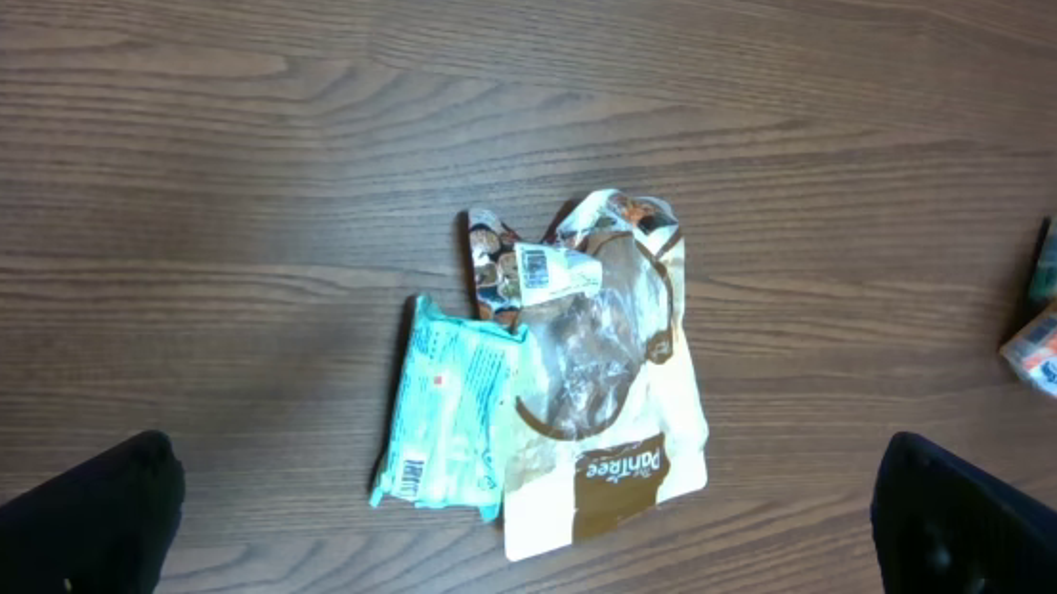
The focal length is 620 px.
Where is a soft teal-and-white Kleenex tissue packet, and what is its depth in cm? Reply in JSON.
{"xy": [446, 457], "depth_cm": 36.2}
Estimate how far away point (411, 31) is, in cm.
38.4
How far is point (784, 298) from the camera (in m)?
0.46
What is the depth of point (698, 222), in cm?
43.7
